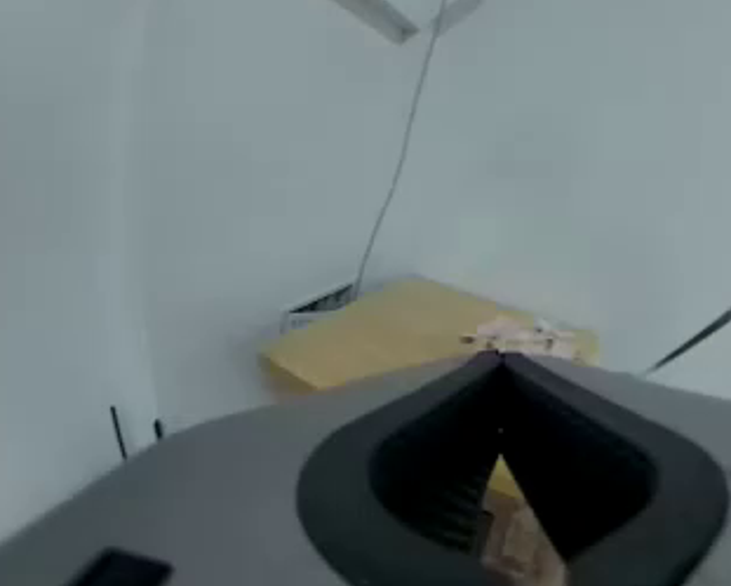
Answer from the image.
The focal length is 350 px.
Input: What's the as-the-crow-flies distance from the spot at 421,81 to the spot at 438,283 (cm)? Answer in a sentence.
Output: Measured point to point, the spot at 421,81 and the spot at 438,283 are 63.8 centimeters apart.
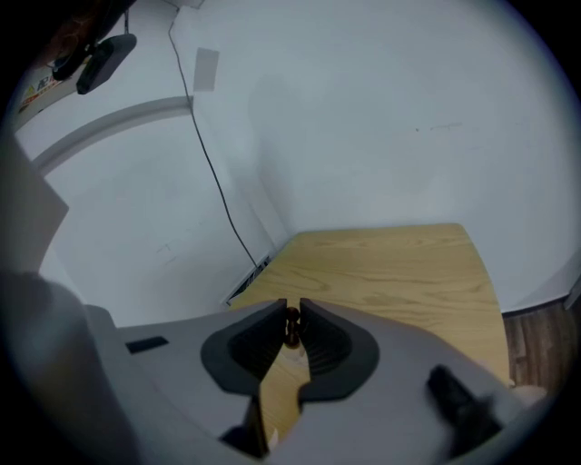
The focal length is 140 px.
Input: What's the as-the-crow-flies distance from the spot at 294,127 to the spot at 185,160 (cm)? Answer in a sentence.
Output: Measured point to point, the spot at 294,127 and the spot at 185,160 are 39.9 centimeters apart.
